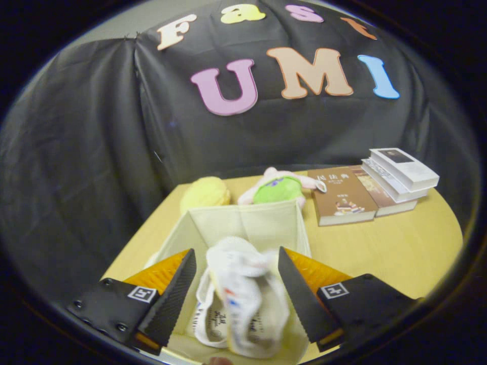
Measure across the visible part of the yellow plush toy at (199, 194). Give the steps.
Actual size ~ 15.1 cm
Edges: (182, 198), (227, 188)
Size in the image = sqrt((227 - 182)**2 + (198 - 188)**2) = 46 px
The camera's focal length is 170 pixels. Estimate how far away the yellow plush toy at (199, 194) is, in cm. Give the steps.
Depth = focal length * actual size / size in the image = 170 * 15.1 / 46 = 55.8 cm
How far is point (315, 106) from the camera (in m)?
0.544
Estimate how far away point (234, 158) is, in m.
0.754
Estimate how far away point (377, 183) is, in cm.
37.9
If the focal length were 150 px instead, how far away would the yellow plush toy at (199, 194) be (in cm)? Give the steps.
Depth = focal length * actual size / size in the image = 150 * 15.1 / 46 = 49.2 cm
